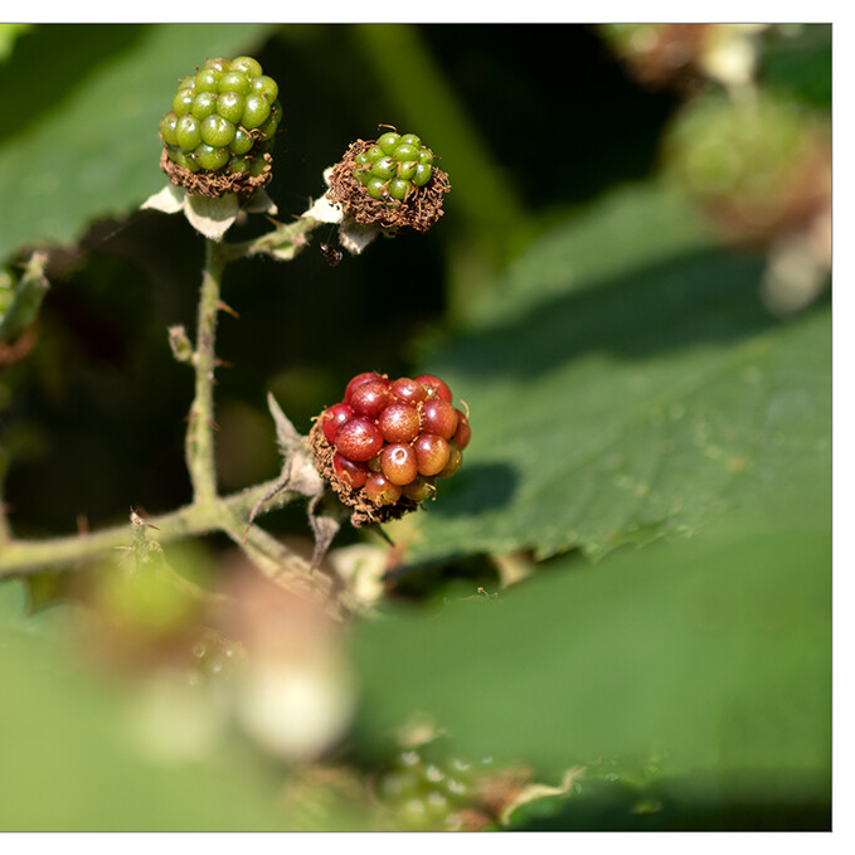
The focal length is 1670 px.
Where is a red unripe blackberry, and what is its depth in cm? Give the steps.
Pixel: (389, 443)
Edges: (331, 486), (451, 396)
Span in pixels = sqrt((451 - 331)^2 + (486 - 396)^2) = 150 px
Physical span: about 1.5 cm
Distance from the camera = focal length * physical span / span in pixels = 1670 * 1.5 / 150 = 16.7 cm
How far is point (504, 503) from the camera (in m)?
0.236
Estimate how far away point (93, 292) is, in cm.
24.0
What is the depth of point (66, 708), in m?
0.104
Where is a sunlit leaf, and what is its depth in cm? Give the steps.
Pixel: (634, 666)
Edges: (358, 670), (830, 662)
Span in pixels = sqrt((830 - 358)^2 + (670 - 662)^2) = 472 px
Physical span: about 3.4 cm
Distance from the camera = focal length * physical span / span in pixels = 1670 * 3.4 / 472 = 12.0 cm
